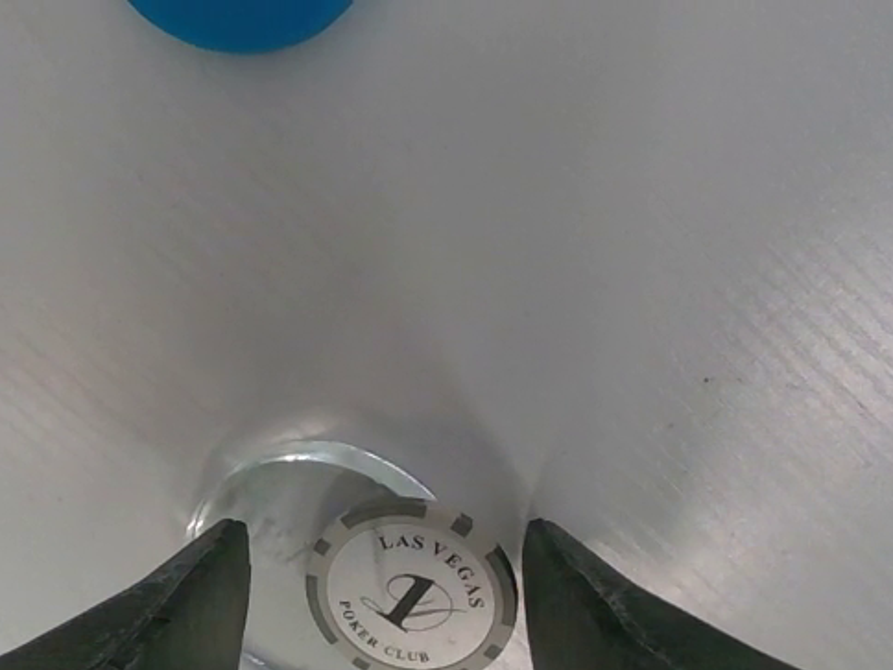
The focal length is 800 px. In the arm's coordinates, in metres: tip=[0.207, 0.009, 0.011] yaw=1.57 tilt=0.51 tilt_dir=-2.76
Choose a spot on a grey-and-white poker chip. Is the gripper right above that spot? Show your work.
Grey-and-white poker chip: pixel (412, 586)
Where the gripper would land: (385, 533)
Gap right in the picture ≈ 0.006 m
Gap up in the picture ≈ -0.007 m
Picture right, in the arm's axes = (cos(yaw), sin(yaw)) = (cos(1.57), sin(1.57)) = (0.001, 1.000)
Picture up, in the arm's axes = (-sin(yaw), cos(yaw)) = (-1.000, 0.001)
Move = gap right × picture right + gap up × picture up = 0.006 × (0.001, 1.000) + (-0.007) × (-1.000, 0.001) = (0.007, 0.006) m
New position = tip + move = (0.207, 0.009) + (0.007, 0.006) = (0.214, 0.015) m
Distance to move = √(0.007² + 0.006²) = 0.009 m
Lined up (within 0.02 m)? 0.009 < 0.02, so yes
